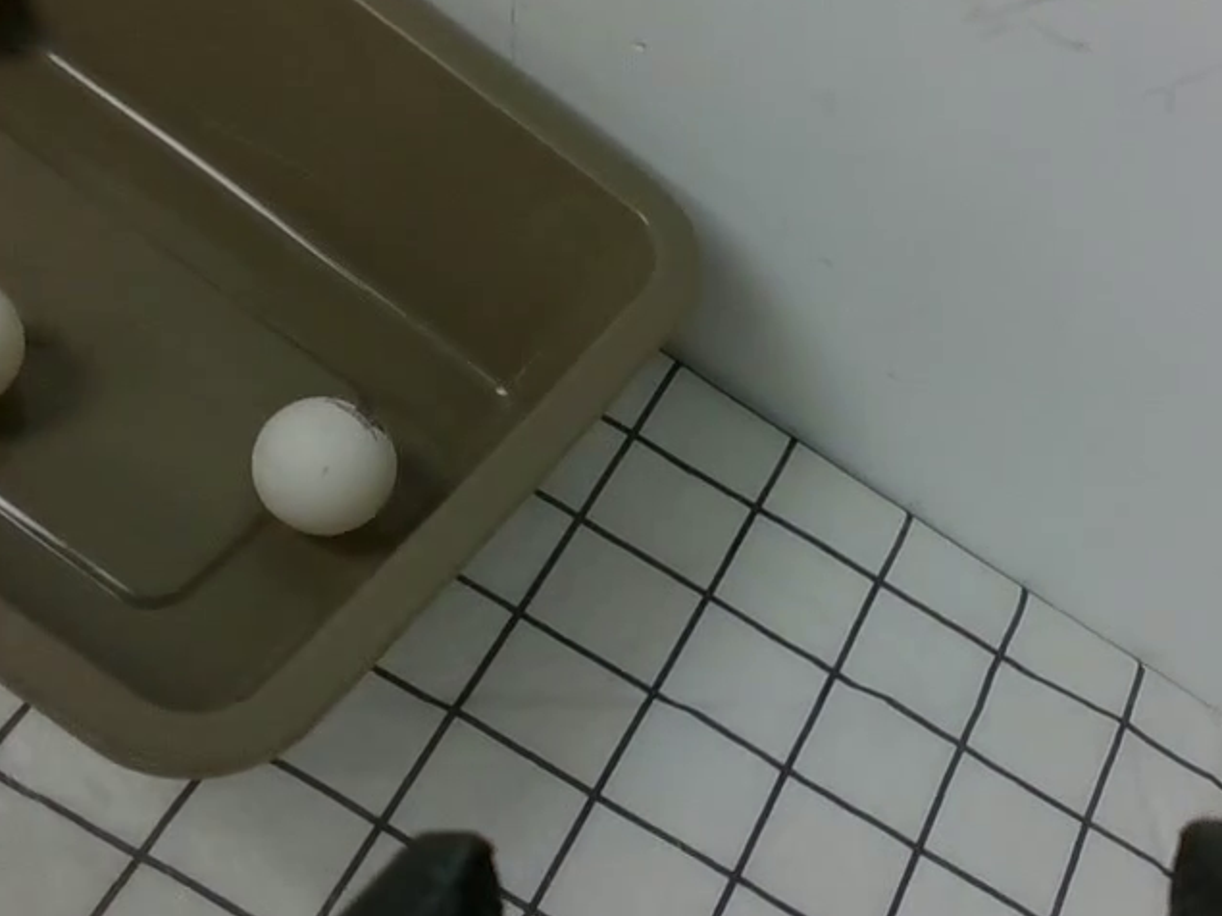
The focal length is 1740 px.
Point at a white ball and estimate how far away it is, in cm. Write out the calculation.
Position in the image: (322, 458)
Edge pixels: (263, 425), (379, 507)
Size in the image = √((379 - 263)² + (507 - 425)²) = 142 px
Physical size ≈ 3.9 cm
Depth = focal length · physical size / size in the image = 1740 · 3.9 / 142 = 47.8 cm
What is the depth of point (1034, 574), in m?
0.594
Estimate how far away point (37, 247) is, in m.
0.533
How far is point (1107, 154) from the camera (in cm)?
46.2
